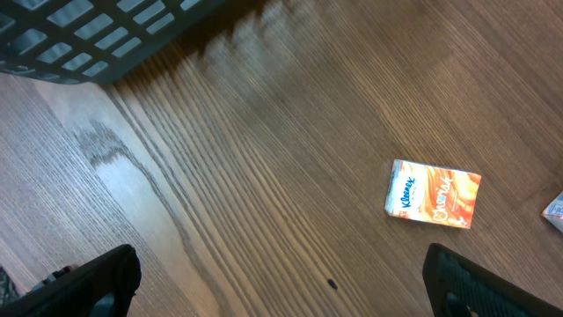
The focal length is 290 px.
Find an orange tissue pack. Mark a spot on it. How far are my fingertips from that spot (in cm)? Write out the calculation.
Where the fingertips would meet: at (279, 260), depth ≈ 9.5 cm
Orange tissue pack: at (433, 192), depth ≈ 25.5 cm
Ahead = object depth − fingertip depth = 25.5 − 9.5 = 16.0 cm
Right of the fingertips ≈ 13.7 cm
Down from the fingertips ≈ -0.4 cm
Distance = √(ahead² + right² + down²) = √(16.0² + 13.7² + (-0.4)²) = 21.1 cm
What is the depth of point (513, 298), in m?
0.061
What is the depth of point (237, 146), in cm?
29.3
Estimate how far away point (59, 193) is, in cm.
29.9
